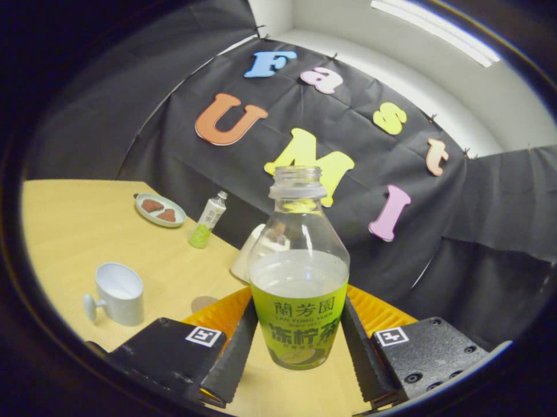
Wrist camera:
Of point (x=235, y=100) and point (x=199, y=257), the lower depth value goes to point (x=199, y=257).
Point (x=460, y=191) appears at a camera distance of 726 mm.
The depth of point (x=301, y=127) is 819 mm.
